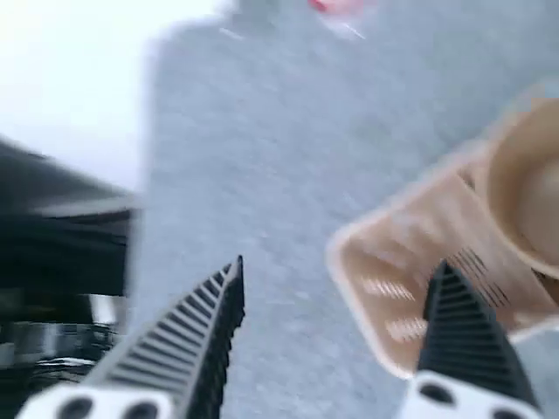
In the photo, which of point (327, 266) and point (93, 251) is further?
point (93, 251)

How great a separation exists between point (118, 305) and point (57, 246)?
1.313 ft

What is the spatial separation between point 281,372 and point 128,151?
69.4 centimetres

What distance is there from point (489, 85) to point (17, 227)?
1.127 meters

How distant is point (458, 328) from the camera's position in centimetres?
9.6

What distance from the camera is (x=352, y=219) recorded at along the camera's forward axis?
381mm

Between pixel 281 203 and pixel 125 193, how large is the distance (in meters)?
0.884

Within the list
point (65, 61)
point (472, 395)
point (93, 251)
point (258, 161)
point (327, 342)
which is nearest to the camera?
point (472, 395)

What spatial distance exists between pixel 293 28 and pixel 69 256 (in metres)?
0.986

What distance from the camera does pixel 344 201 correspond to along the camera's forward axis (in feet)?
1.280

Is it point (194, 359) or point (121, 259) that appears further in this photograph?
point (121, 259)

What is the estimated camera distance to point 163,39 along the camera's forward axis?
580mm

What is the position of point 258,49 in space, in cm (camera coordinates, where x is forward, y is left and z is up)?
(49.8, 2.6, 20.3)

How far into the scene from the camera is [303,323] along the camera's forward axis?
380 mm

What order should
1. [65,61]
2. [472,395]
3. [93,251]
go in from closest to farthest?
[472,395]
[65,61]
[93,251]

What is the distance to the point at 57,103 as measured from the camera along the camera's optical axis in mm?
743

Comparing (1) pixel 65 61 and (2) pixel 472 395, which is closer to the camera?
(2) pixel 472 395

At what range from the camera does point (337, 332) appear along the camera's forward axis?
1.186ft

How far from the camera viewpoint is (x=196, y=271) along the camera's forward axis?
465 millimetres

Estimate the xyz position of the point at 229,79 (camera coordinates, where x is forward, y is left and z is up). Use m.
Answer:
(0.514, 0.064, 0.170)

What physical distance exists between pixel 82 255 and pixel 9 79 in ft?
2.025

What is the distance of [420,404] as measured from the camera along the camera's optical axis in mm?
73

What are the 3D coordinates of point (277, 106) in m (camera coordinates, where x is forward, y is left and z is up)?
(0.462, 0.001, 0.121)
